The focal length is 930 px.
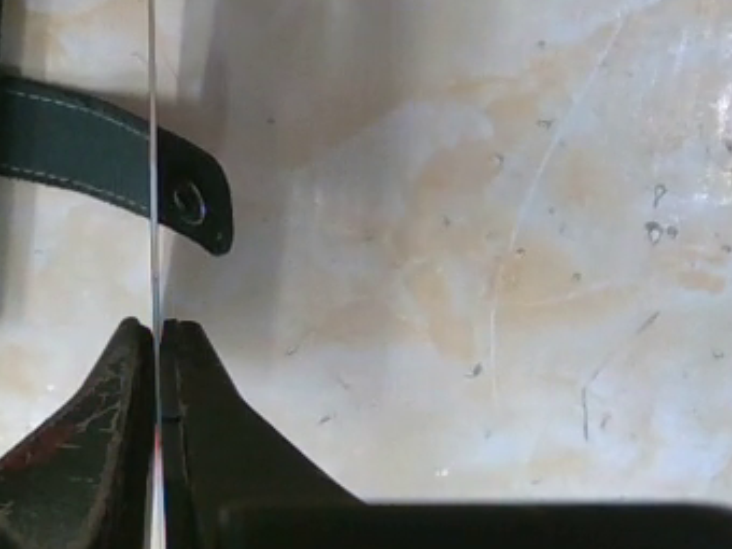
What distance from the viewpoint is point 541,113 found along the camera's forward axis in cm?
16.4

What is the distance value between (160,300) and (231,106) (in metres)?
0.047

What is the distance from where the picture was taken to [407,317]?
187mm

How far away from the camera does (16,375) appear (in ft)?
0.686

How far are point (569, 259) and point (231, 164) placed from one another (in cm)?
6.4

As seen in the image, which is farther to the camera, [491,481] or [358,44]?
[491,481]

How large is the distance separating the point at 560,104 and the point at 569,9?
0.052 ft

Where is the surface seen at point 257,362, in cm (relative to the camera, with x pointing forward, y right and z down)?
(19.7, -2.3, 1.8)

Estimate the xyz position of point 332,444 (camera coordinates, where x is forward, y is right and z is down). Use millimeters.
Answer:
(204, -8, 36)

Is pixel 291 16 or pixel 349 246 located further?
pixel 349 246

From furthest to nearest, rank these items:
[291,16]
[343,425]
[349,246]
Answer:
[343,425] → [349,246] → [291,16]

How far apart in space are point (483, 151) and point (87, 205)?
7.9cm

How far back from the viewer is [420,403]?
196 millimetres

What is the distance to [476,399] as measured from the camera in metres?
0.193

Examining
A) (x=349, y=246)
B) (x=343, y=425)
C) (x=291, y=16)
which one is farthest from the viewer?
(x=343, y=425)

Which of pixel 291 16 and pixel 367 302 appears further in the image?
pixel 367 302

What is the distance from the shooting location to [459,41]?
15.9 cm

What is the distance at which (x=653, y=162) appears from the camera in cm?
16.5

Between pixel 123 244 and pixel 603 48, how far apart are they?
0.098 m

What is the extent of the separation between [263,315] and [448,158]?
50mm

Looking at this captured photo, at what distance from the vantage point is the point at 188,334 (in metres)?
0.134

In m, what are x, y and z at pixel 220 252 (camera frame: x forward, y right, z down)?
(0.183, -0.029, -0.004)

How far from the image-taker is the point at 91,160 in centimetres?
17.6
